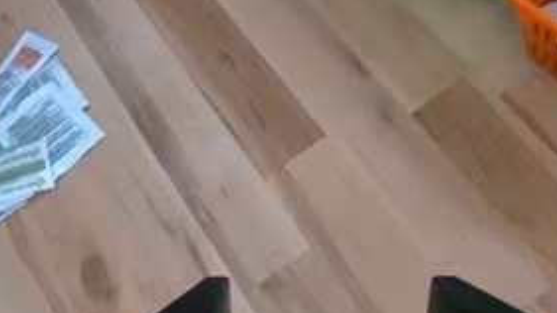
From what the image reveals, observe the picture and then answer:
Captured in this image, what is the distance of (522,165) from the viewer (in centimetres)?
33.6

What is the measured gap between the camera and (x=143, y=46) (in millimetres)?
421

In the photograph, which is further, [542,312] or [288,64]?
[288,64]

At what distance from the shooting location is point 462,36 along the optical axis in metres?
0.38

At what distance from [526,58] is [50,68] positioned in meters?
0.30

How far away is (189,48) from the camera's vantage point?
413mm

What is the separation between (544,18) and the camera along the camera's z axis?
307 mm

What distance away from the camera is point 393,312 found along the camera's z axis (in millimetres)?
318

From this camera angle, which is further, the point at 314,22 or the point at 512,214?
the point at 314,22

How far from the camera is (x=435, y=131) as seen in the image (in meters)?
0.35

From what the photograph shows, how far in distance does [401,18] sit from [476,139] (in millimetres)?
91

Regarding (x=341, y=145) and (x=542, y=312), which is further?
(x=341, y=145)

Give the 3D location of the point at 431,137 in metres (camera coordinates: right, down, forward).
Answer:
(0.084, -0.010, 0.353)

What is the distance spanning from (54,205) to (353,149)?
0.595 ft

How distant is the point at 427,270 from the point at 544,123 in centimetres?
10.2

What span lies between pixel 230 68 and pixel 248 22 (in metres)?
0.03

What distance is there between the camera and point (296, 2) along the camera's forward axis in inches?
16.16

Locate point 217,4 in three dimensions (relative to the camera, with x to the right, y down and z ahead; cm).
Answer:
(-4.0, -9.8, 42.3)

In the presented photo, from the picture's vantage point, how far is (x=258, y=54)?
0.40 m

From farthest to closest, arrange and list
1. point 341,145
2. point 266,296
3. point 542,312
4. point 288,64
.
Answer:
point 288,64 → point 341,145 → point 266,296 → point 542,312

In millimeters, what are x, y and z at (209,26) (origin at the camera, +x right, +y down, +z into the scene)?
(-44, -83, 417)

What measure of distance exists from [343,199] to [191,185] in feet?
0.29

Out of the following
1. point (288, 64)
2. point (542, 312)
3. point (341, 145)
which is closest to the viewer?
point (542, 312)
